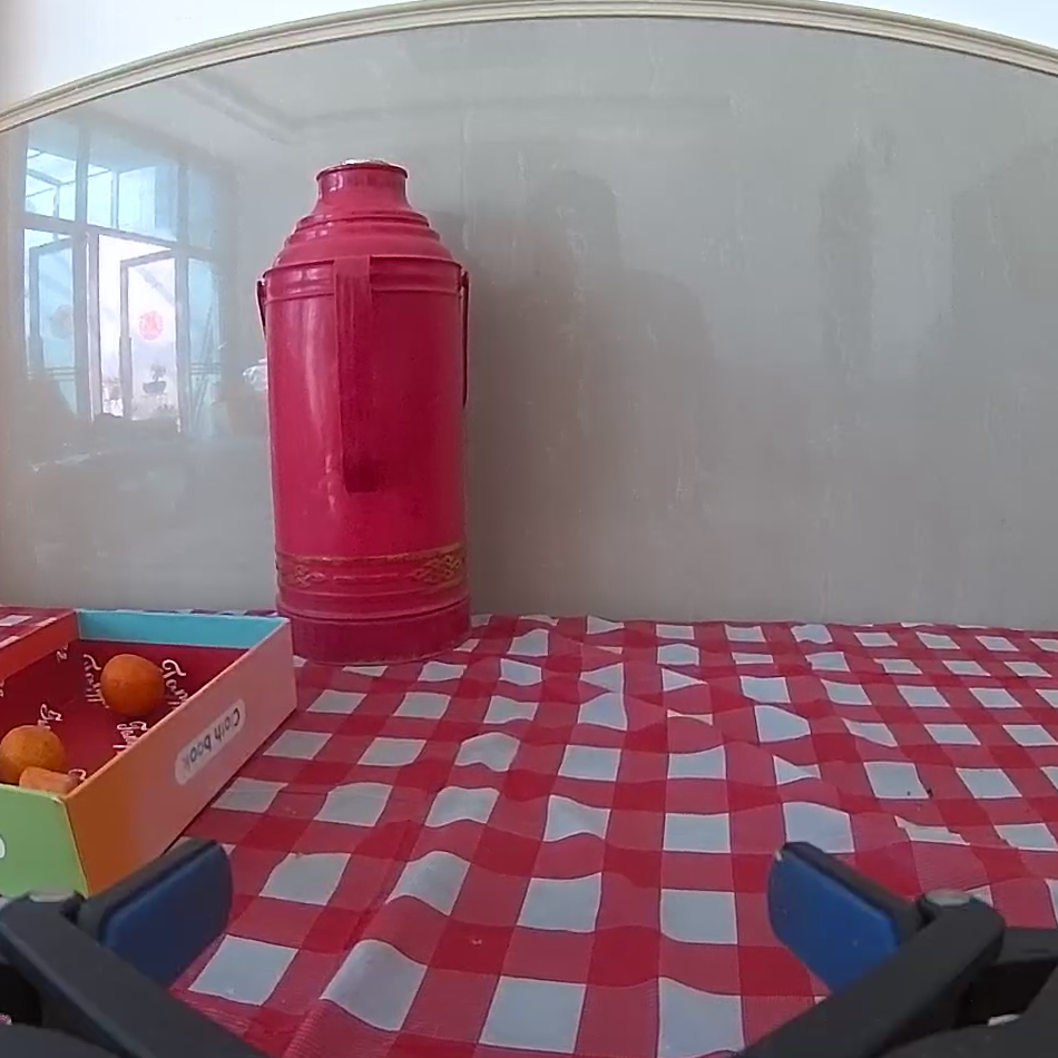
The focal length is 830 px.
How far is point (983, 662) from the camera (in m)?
0.561
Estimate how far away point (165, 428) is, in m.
0.718
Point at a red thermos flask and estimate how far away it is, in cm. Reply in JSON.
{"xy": [369, 418], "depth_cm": 52.3}
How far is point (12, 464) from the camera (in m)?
0.752
